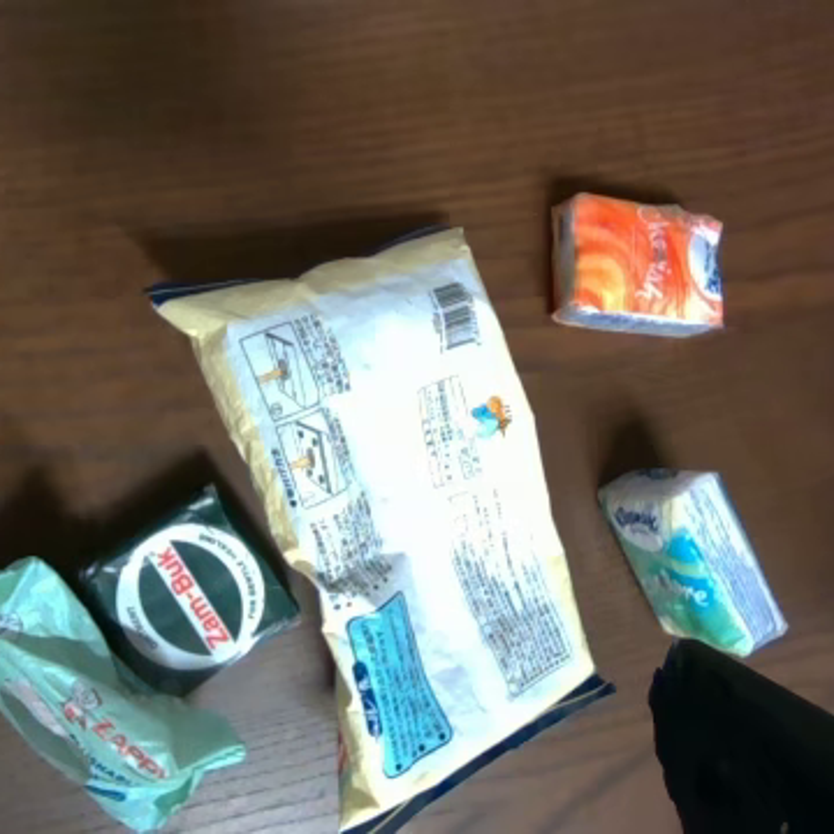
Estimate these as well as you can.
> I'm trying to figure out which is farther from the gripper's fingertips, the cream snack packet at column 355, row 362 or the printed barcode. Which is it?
The printed barcode.
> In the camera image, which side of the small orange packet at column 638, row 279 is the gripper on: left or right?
Left.
